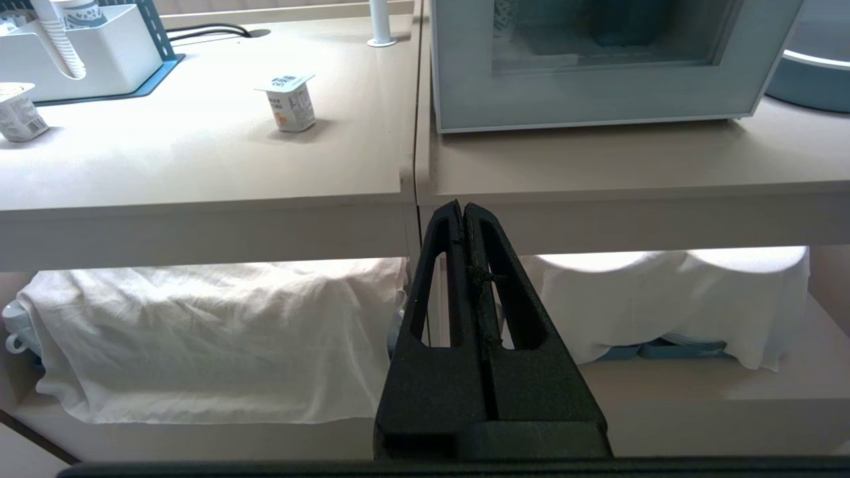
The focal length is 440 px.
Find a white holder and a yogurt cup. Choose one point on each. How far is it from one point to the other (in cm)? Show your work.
White holder: pixel (382, 40), depth ~ 80.9 cm
Yogurt cup: pixel (22, 121), depth ~ 58.9 cm
Difference in the image plane ~ 51.4 cm
Depth difference = 80.9 - 58.9 = 22.0 cm
Distance = sqrt(difference in the image plane**2 + depth difference**2) = sqrt(51.4**2 + 22.0**2) = 55.9 cm
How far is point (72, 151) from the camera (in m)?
0.571
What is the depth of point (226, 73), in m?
0.756
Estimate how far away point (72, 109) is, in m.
0.670
